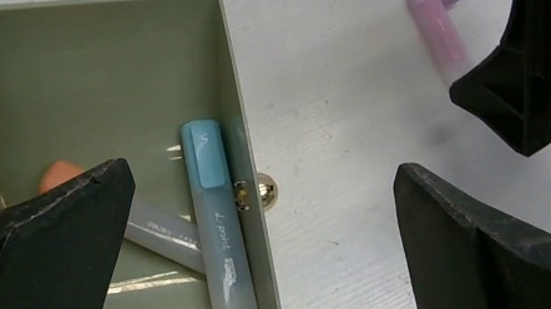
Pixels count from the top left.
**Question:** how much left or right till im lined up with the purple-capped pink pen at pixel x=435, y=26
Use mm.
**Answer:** right: 125

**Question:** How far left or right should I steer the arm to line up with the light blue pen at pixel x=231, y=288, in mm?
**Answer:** left: 20

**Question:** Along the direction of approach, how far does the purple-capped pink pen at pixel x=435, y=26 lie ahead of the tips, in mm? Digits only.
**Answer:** 212

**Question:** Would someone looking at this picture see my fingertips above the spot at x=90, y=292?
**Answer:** yes

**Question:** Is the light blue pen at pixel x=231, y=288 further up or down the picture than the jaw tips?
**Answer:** down

